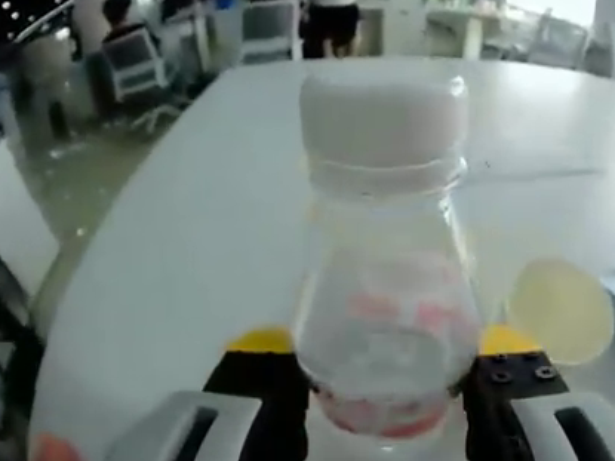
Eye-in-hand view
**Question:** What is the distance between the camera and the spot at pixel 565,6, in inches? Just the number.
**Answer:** 70.5

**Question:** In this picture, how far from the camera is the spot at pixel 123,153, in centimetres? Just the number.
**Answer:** 232.1

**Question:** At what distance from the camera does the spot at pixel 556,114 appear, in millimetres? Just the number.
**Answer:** 443

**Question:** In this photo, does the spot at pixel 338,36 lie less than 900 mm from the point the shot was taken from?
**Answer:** Nope

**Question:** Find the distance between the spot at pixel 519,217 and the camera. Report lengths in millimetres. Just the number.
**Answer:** 274

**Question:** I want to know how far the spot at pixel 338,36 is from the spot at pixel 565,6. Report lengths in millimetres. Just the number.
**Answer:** 2531

